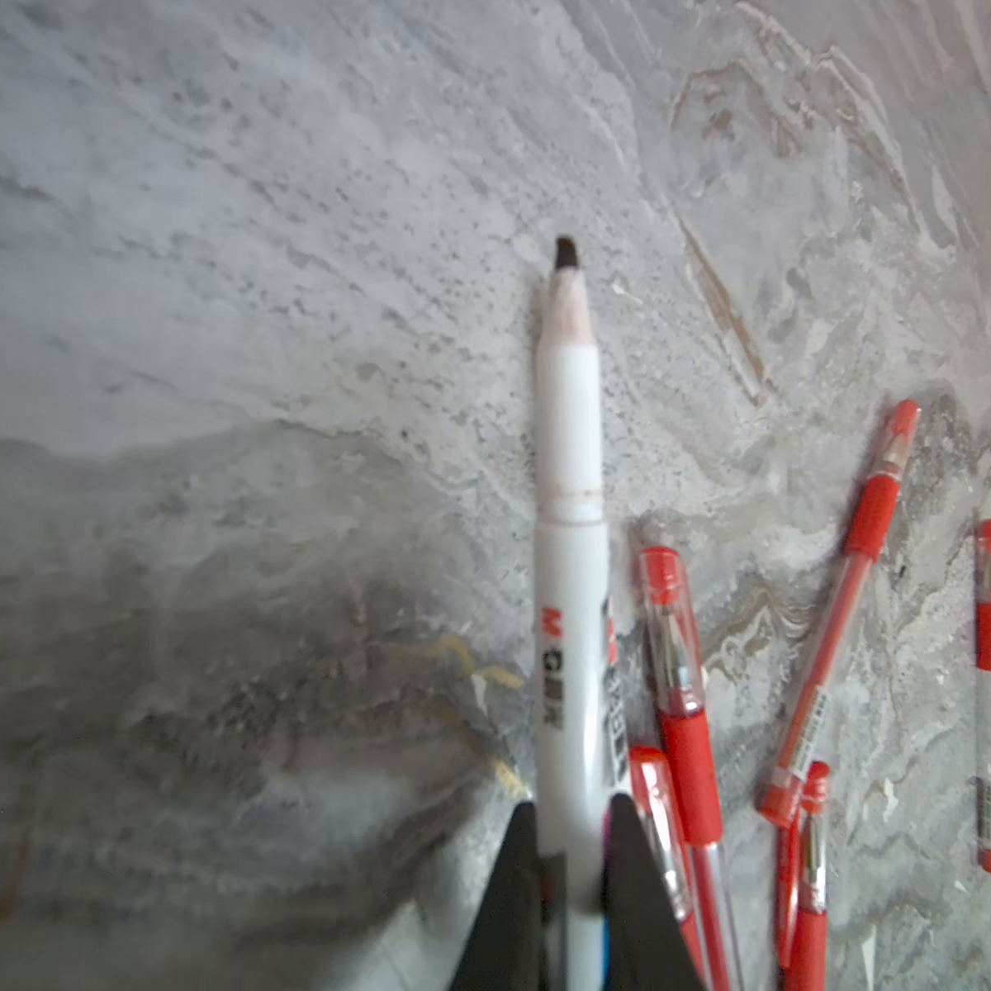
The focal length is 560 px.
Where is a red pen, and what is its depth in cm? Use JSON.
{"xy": [876, 507], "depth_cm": 18.6}
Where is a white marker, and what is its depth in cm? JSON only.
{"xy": [579, 724], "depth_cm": 8.0}
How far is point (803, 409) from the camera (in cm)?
17.4
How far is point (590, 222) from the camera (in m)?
0.123
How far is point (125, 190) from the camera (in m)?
0.074
